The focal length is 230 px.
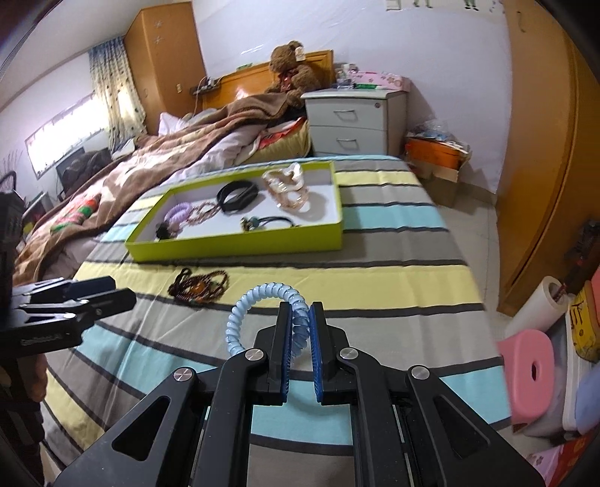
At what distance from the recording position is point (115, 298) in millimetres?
135

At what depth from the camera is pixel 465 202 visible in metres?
1.04

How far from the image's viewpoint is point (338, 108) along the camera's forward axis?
0.85 metres

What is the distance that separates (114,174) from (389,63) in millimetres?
1643

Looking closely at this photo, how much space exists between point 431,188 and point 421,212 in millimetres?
974

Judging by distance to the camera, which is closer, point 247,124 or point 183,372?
point 183,372

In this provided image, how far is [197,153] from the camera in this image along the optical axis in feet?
2.71

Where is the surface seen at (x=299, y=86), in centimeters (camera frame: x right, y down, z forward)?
(0.5, -85.6, 97.3)

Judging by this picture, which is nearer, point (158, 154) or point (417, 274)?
point (417, 274)

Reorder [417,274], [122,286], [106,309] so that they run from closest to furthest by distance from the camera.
[106,309]
[417,274]
[122,286]

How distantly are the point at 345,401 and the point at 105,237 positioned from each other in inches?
19.67

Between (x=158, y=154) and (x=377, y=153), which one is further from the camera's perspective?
(x=158, y=154)

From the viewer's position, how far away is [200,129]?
1.09 meters

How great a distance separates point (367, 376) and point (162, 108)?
245.1cm

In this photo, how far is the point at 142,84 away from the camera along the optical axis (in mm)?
1527

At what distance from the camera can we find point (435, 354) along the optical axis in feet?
0.43

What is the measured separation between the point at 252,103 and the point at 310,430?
128.6cm

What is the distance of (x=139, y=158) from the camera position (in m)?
1.18

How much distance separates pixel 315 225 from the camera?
206 mm

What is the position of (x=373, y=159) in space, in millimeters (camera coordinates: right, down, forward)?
(136, -167, 380)

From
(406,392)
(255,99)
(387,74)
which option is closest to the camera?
(406,392)

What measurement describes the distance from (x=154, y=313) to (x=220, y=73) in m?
2.31

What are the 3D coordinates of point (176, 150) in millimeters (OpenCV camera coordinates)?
(-647, -537, 1021)
